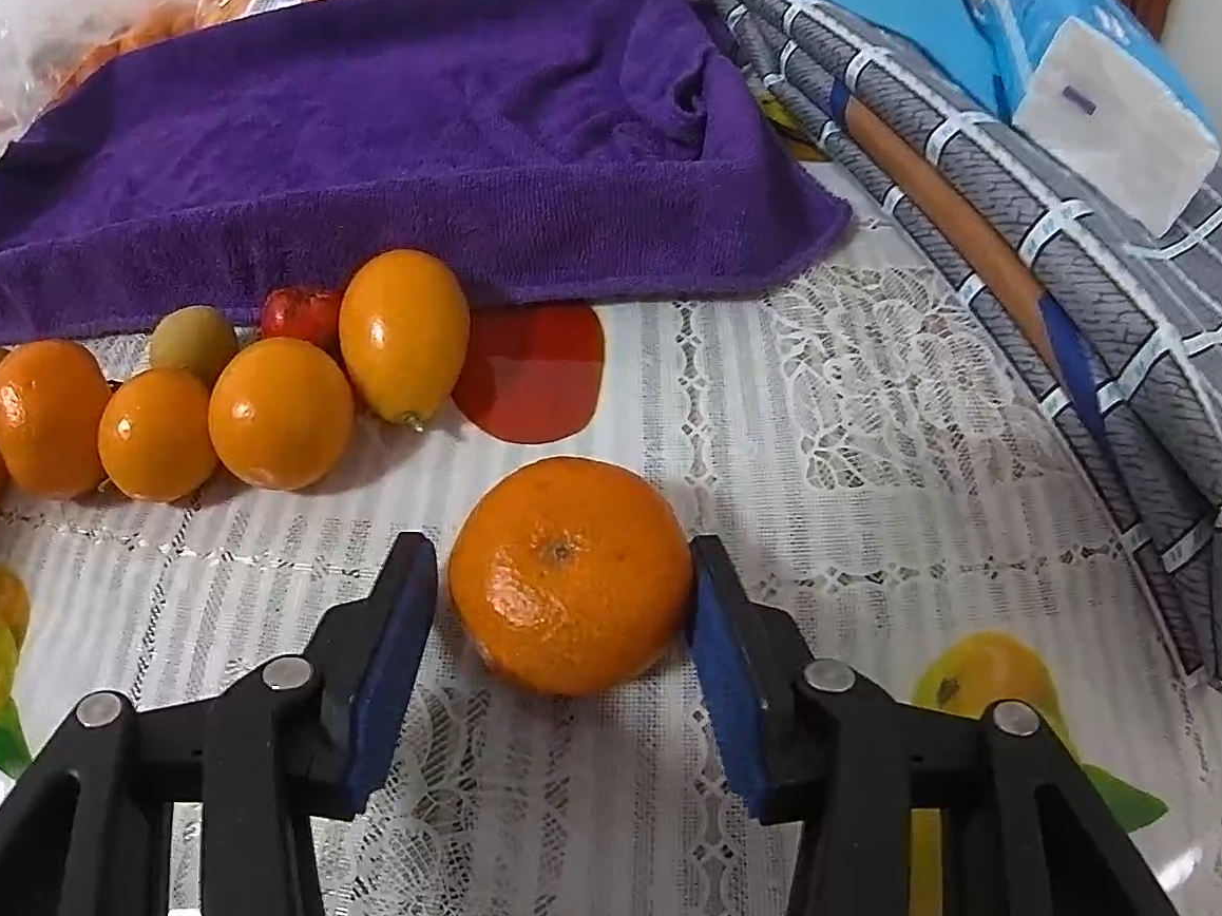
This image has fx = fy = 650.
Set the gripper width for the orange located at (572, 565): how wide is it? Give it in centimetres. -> 3.9 cm
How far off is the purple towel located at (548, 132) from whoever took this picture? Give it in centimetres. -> 22.6 cm
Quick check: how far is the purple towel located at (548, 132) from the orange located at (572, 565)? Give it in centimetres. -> 17.6 cm
